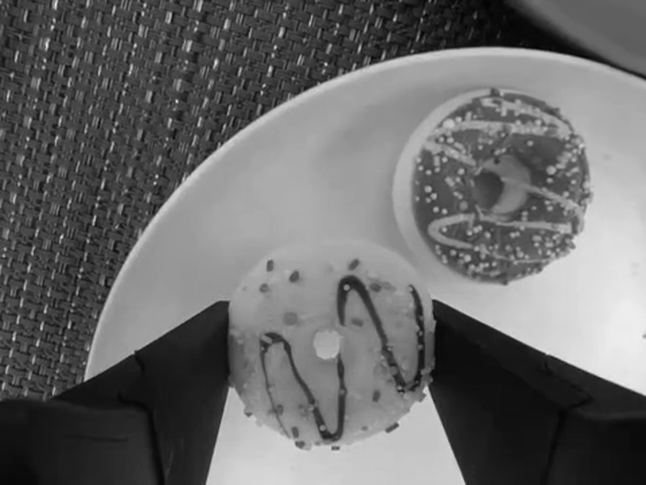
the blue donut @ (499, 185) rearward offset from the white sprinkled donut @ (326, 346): 2.0 cm
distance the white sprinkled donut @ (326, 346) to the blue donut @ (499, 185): 5.8 cm
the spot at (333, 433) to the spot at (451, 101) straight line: 7.9 cm
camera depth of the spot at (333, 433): 9.2 cm
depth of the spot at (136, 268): 9.6 cm
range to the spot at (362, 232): 11.6 cm
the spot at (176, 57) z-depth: 11.3 cm
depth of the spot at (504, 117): 10.4 cm
